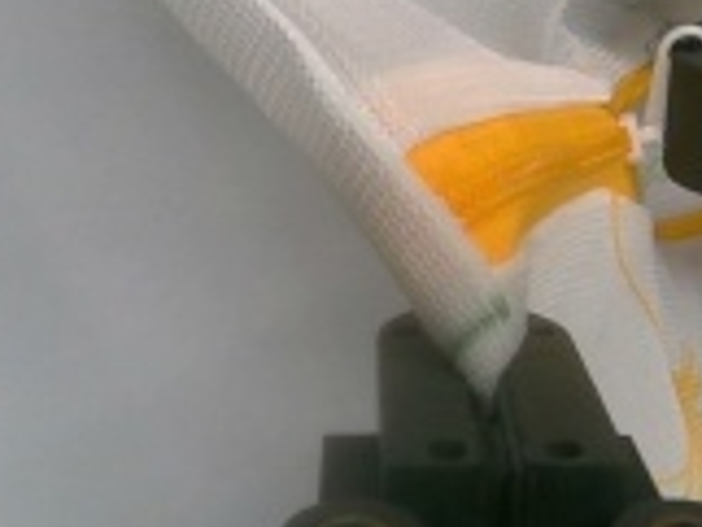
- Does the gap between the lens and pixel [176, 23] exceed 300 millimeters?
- nope
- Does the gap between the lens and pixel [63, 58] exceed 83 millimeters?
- yep
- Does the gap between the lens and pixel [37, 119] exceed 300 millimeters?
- nope
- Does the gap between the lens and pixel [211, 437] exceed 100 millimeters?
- yep
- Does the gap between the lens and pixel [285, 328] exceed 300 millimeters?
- nope
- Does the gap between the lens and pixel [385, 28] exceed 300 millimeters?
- nope
